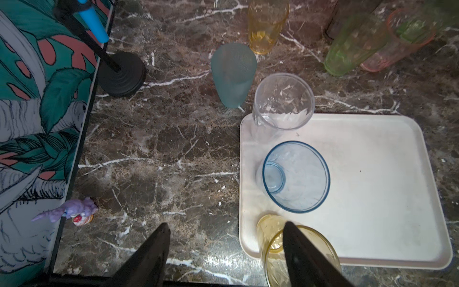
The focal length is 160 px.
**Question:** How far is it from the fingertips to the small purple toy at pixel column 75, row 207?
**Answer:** about 34.3 cm

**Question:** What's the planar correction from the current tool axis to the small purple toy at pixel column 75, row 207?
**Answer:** 26.8 cm left, then 14.9 cm down

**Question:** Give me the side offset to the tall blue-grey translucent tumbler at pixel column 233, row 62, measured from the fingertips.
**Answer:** 1.9 cm right

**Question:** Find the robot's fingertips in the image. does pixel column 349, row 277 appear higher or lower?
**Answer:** lower

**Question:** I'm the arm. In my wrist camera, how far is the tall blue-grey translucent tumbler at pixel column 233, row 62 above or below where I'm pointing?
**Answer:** 7.3 cm up

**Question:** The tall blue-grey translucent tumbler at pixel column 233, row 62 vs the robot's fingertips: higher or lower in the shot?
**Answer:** higher

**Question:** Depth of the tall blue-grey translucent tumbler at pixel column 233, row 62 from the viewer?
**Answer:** about 27.9 cm

